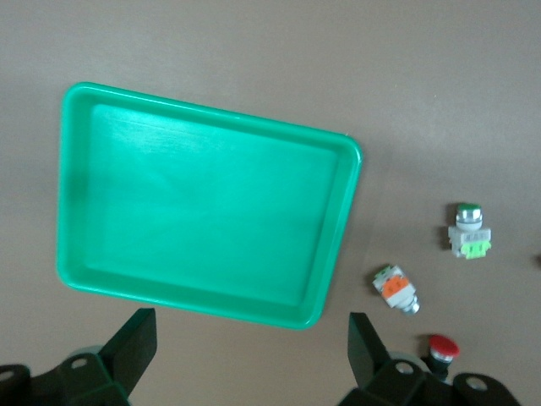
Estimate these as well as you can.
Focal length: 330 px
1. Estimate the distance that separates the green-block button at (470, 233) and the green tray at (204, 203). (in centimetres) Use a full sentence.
The distance separating the green-block button at (470, 233) and the green tray at (204, 203) is roughly 32.7 cm.
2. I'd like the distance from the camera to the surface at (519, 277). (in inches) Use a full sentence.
The distance from the camera to the surface at (519, 277) is 17.4 in.
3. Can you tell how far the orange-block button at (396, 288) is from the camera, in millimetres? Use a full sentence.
The orange-block button at (396, 288) lies at roughly 411 mm from the camera.
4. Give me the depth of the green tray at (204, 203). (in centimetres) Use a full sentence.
Along the camera's viewing axis, the green tray at (204, 203) is 40.7 cm out.
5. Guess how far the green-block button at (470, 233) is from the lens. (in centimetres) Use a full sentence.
Looking through the camera, the green-block button at (470, 233) is about 39.4 cm away.
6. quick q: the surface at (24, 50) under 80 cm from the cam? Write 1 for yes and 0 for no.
1
